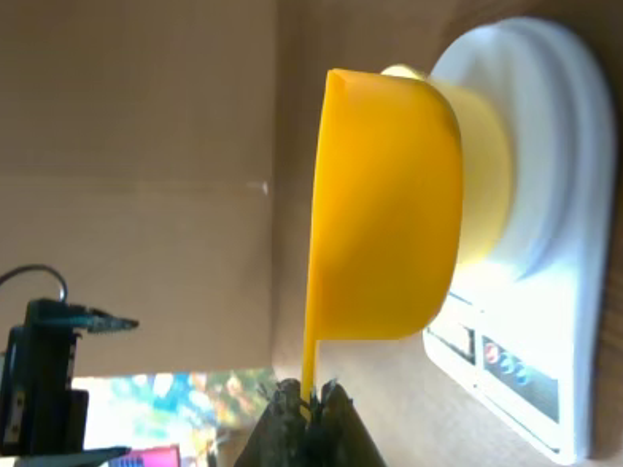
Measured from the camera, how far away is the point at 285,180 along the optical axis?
95.4 centimetres

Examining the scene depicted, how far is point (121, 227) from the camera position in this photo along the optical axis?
3.388 feet

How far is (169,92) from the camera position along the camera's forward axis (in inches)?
39.44

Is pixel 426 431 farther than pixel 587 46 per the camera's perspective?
Yes

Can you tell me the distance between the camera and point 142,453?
2612 mm

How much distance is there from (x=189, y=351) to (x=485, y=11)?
0.950m

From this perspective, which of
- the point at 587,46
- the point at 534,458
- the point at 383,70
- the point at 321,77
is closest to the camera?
the point at 587,46

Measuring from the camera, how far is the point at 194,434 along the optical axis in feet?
9.140

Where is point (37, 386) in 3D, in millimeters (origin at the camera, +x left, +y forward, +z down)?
(216, 411, 121)

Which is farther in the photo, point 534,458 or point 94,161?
point 94,161

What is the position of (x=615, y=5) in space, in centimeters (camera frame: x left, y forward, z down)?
(-14.1, 23.1, -10.5)

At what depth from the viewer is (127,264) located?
1.049 metres

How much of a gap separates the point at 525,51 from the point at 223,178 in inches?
33.88

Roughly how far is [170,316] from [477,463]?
83.9 cm

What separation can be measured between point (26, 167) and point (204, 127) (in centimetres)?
34.2

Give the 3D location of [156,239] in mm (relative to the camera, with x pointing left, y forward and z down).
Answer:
(313, 1051, 11)

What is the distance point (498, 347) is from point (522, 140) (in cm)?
12.1

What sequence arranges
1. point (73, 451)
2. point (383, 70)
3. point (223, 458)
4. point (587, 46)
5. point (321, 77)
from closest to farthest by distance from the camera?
point (587, 46) → point (73, 451) → point (383, 70) → point (321, 77) → point (223, 458)

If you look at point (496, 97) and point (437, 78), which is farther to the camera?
point (437, 78)

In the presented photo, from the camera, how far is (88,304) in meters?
1.046

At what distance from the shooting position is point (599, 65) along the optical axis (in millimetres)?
241

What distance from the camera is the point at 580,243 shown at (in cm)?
22.8

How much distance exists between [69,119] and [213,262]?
393mm
